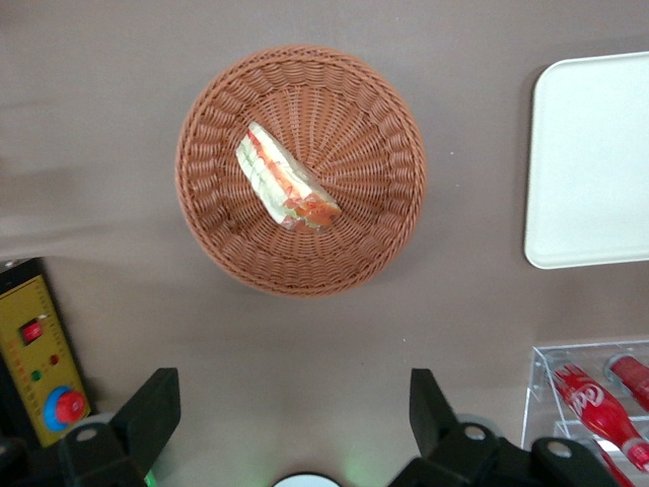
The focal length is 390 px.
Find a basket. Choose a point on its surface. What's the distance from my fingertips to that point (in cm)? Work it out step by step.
Where the fingertips would meet: at (298, 374), depth ≈ 16.3 cm
Basket: at (339, 117), depth ≈ 47.6 cm
Ahead = object depth − fingertip depth = 47.6 − 16.3 = 31.3 cm
Right of the fingertips ≈ 2.7 cm
Down from the fingertips ≈ -21.2 cm
Distance = √(ahead² + right² + down²) = √(31.3² + 2.7² + (-21.2)²) = 37.9 cm
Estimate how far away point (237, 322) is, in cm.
57.6
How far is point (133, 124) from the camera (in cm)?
49.2
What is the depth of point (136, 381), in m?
0.61
